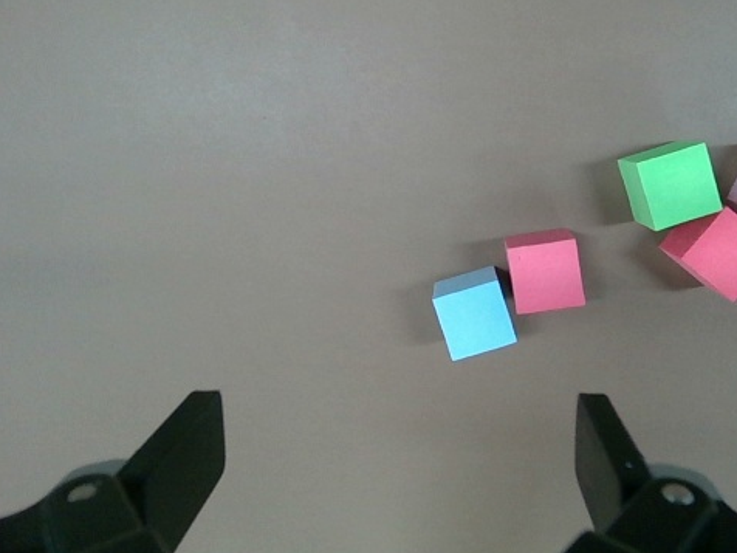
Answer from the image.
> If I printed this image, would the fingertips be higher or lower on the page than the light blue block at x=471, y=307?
Lower.
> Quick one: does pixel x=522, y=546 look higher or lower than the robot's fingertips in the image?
Lower.
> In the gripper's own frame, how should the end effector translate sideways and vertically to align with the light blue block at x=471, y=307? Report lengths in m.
Right by 0.04 m, then down by 0.06 m.
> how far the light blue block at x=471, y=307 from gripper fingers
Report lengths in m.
About 0.37 m.
